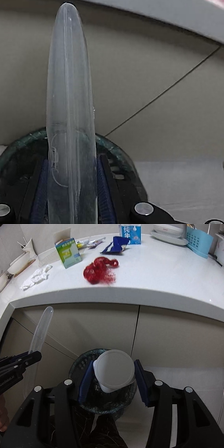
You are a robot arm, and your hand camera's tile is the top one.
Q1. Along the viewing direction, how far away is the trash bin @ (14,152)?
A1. ~372 mm.

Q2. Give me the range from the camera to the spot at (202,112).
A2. ~450 mm.

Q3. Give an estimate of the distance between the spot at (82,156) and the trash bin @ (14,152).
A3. ~296 mm.

